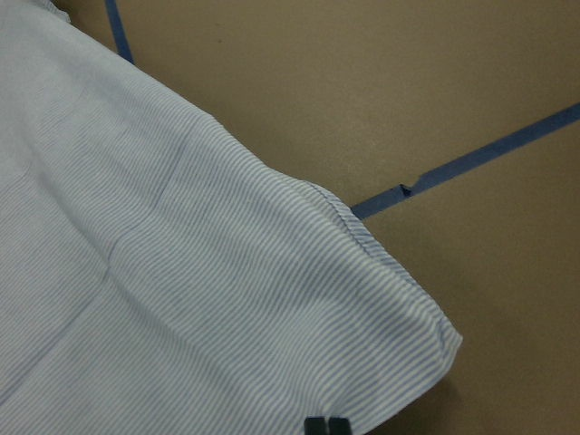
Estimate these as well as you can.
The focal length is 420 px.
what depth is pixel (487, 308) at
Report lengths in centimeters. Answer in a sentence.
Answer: Pixel (487, 308) sits 19.6 centimeters from the camera.
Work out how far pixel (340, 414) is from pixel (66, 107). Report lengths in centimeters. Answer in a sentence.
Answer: The real-world distance between pixel (340, 414) and pixel (66, 107) is approximately 25.0 centimeters.
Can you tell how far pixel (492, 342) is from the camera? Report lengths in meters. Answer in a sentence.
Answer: The distance from the camera to pixel (492, 342) is 0.189 meters.
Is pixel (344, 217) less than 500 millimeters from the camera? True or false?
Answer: true
